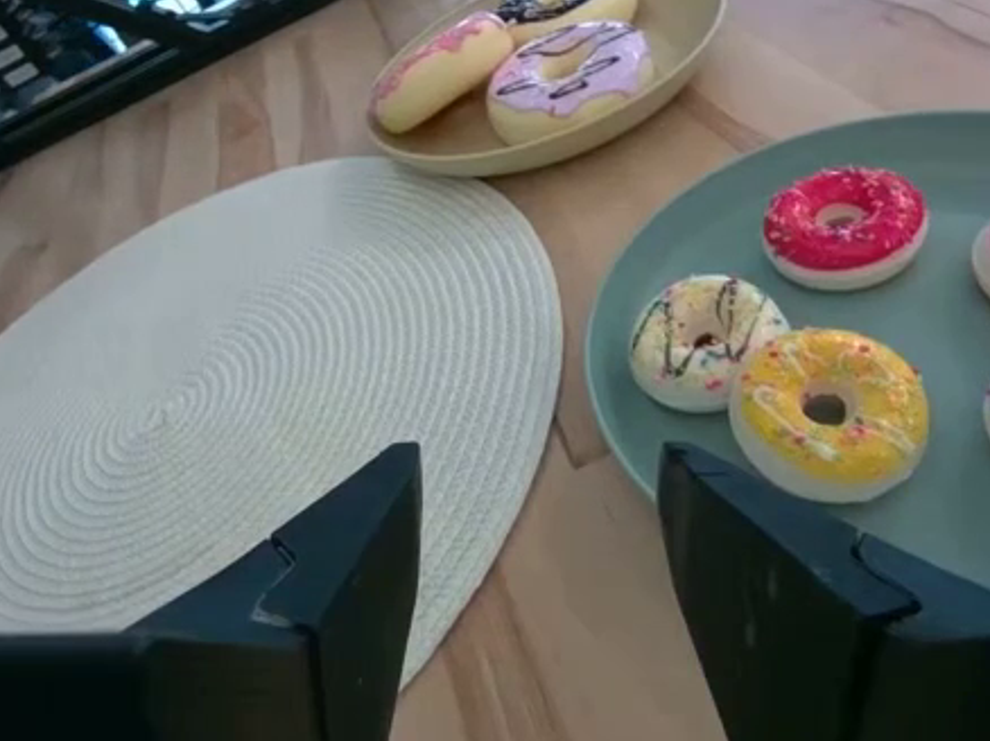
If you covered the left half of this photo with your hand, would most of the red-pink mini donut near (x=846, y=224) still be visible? yes
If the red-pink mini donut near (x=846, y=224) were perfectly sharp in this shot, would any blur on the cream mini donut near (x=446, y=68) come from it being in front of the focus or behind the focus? behind the focus
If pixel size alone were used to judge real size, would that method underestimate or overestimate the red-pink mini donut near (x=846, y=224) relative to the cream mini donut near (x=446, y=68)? overestimate
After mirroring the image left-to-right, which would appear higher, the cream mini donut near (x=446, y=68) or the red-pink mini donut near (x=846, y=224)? the cream mini donut
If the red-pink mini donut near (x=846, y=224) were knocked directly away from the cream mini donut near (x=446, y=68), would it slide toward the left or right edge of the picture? right
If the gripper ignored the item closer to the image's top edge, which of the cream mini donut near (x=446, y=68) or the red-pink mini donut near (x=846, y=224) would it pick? the red-pink mini donut
